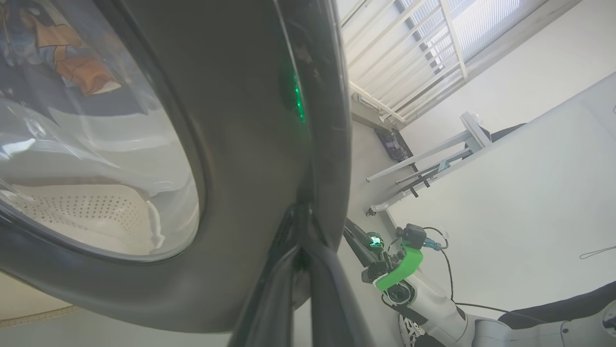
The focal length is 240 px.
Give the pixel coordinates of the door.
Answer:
(241,120)

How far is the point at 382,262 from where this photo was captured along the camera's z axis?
0.386 meters

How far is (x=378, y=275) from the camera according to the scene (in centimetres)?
38.2
